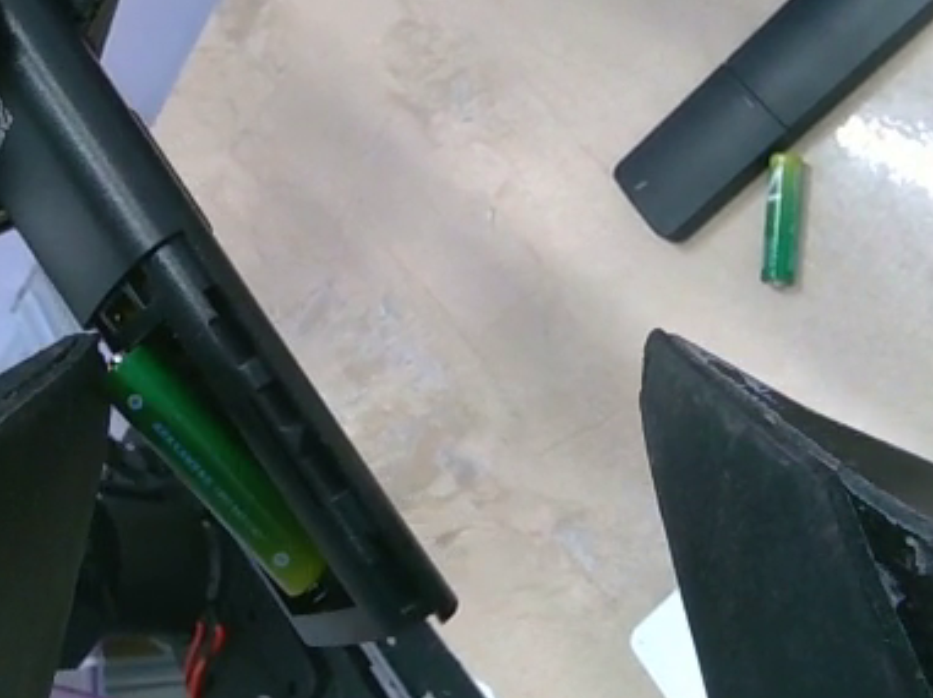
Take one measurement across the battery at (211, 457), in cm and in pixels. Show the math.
Physical span: about 4.3 cm
Edge pixels: (118, 356), (320, 577)
Apparent span = sqrt((320 - 118)^2 + (577 - 356)^2) = 299 px
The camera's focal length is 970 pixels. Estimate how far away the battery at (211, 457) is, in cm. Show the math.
Depth = focal length * physical span / apparent span = 970 * 4.3 / 299 = 13.9 cm
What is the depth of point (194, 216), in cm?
13.1
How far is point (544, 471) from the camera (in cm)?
36.1
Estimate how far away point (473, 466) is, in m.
0.38
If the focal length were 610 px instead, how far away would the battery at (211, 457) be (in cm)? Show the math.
Depth = focal length * physical span / apparent span = 610 * 4.3 / 299 = 8.8 cm
